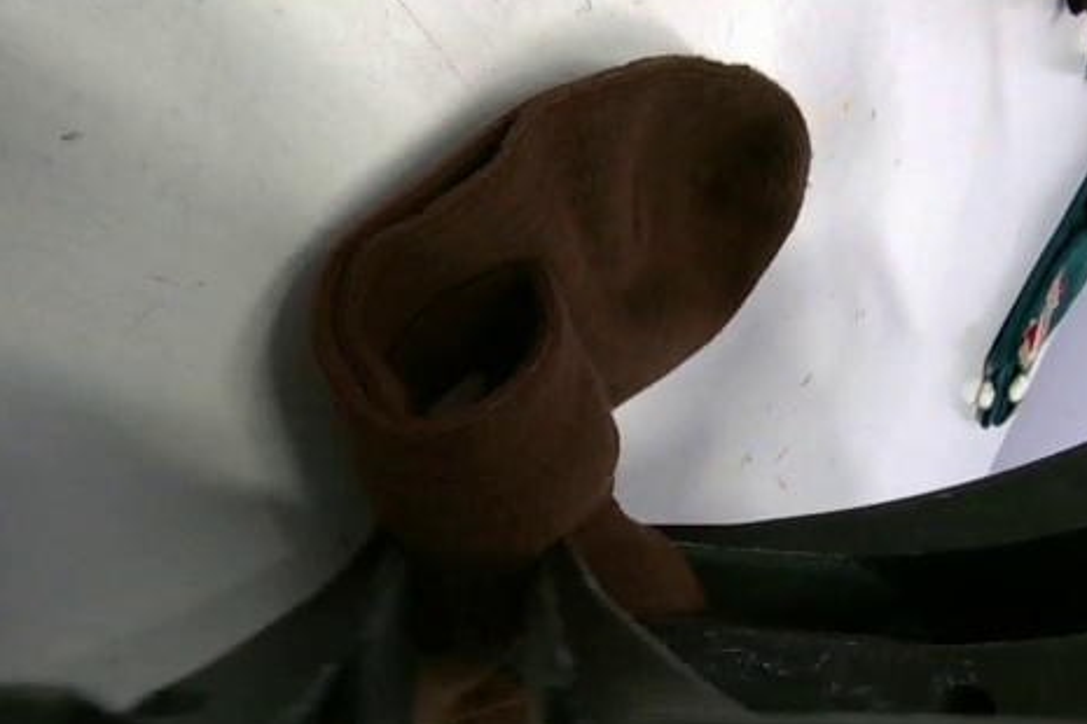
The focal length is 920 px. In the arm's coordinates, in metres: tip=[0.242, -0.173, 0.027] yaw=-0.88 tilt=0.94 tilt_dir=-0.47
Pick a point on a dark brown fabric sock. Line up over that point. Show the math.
Dark brown fabric sock: at (587, 244)
Where the gripper would land: (387, 486)
Offset right in the image ≈ 0.037 m
Offset up in the image ≈ 0.038 m
Image right, in the arm's axes = (cos(yaw), sin(yaw)) = (cos(-0.88), sin(-0.88)) = (0.637, -0.771)
Image up, in the arm's axes = (-sin(yaw), cos(yaw)) = (0.771, 0.637)
Move = offset right · image right + offset up · image up = 0.037 · (0.637, -0.771) + 0.038 · (0.771, 0.637) = (0.053, -0.004) m
Goal = tip + move = (0.242, -0.173) + (0.053, -0.004) = (0.295, -0.177) m
Distance to move = √(0.053² + (-0.004)²) = 0.053 m
Already lined up (within 0.02 m)? 0.053 ≥ 0.02, so no
